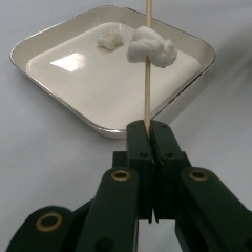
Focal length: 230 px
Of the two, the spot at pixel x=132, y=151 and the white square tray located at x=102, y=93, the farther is the white square tray located at x=102, y=93.
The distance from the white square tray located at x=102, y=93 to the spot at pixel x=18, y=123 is 7 centimetres.
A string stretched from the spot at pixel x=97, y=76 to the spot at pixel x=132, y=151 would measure 14 centimetres.
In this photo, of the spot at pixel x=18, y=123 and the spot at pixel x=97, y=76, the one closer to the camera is the spot at pixel x=18, y=123.
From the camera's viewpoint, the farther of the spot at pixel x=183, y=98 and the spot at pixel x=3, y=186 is the spot at pixel x=183, y=98.
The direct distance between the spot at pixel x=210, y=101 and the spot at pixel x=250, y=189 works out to 8 centimetres.
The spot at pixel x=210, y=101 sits 20 centimetres from the camera.
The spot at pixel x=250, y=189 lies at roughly 15 centimetres from the camera.
